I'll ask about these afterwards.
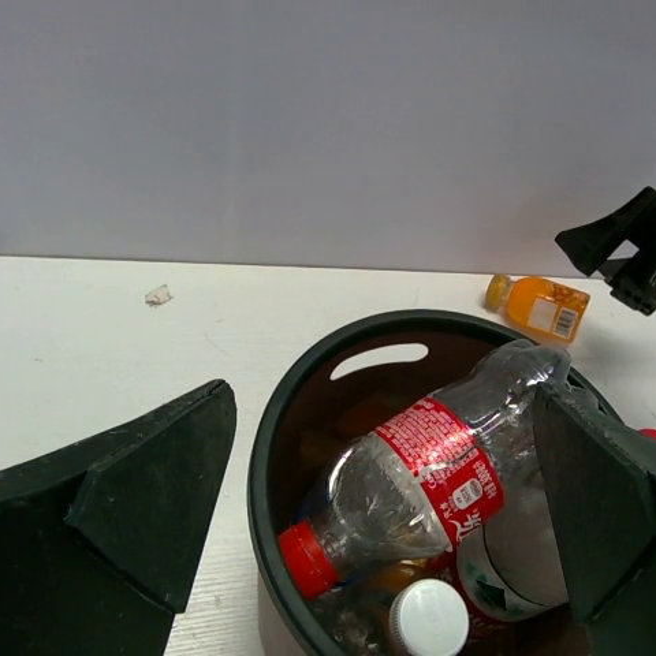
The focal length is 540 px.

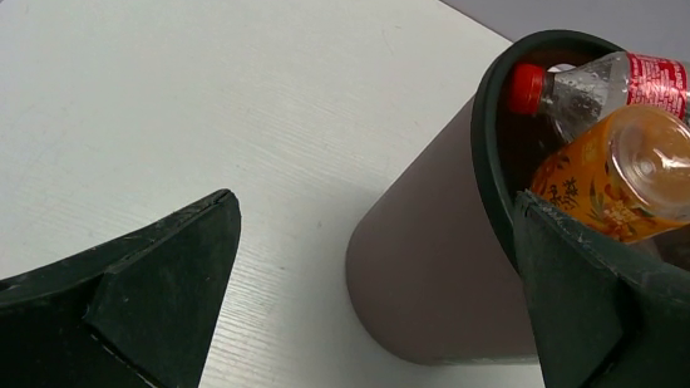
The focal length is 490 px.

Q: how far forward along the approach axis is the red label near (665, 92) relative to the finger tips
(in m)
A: 0.109
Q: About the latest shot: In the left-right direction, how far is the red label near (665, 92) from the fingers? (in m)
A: 0.152 to the right
